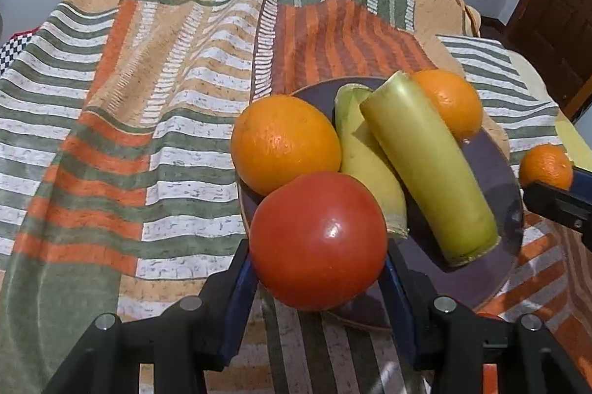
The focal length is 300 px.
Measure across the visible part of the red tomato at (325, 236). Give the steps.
Real span ~ 4.6 cm
Edge pixels: (257, 275), (379, 207)
Apparent span = sqrt((379 - 257)**2 + (275 - 207)**2) = 140 px
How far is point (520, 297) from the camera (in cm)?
15.7
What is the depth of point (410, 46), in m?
0.30
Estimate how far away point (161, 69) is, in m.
0.23
